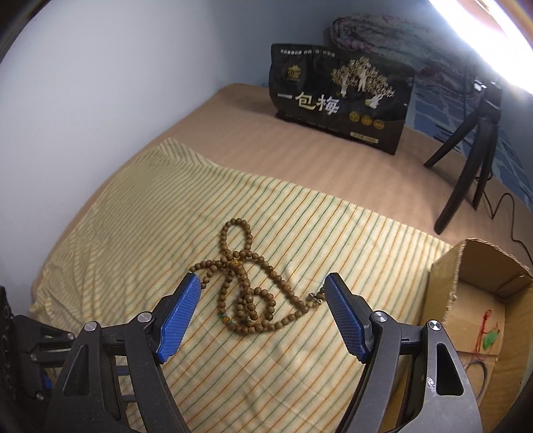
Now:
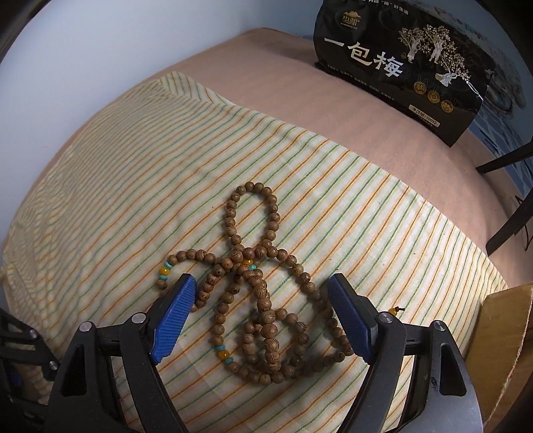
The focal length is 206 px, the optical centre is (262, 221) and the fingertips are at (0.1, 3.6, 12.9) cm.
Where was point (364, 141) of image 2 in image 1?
[310, 174]
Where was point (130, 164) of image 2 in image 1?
[153, 215]
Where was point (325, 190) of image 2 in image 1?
[280, 215]
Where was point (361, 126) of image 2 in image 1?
[309, 163]
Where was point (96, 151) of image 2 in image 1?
[122, 206]
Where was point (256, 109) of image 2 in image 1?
[233, 166]
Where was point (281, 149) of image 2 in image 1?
[251, 193]
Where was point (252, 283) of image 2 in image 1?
[239, 274]
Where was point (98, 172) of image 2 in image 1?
[128, 222]
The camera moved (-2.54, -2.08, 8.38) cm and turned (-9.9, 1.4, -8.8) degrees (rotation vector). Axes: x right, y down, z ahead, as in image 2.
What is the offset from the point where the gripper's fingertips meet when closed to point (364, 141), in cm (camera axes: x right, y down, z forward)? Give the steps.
Match in image 1: (310, 174)
Lens distortion: too large to triangulate
Depth ≈ 16.1 cm
Right of the camera ≈ 9.4 cm
Down from the camera ≈ -7.4 cm
From the fingertips = (right, down, depth) - fingertips = (9.4, -7.4, 16.1) - (0.1, 3.6, 12.9) = (9.3, -11.0, 3.2) cm
Would the fingertips close on that exact spot? no
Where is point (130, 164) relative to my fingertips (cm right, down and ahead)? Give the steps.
Match in image 1: (153, 215)
Lens distortion: too large to triangulate
Depth ≈ 15.6 cm
Right of the camera ≈ -12.2 cm
Down from the camera ≈ -5.3 cm
From the fingertips = (right, down, depth) - fingertips = (-12.2, -5.3, 15.6) - (0.1, 3.6, 12.9) = (-12.3, -8.9, 2.7) cm
Would the fingertips close on that exact spot? no
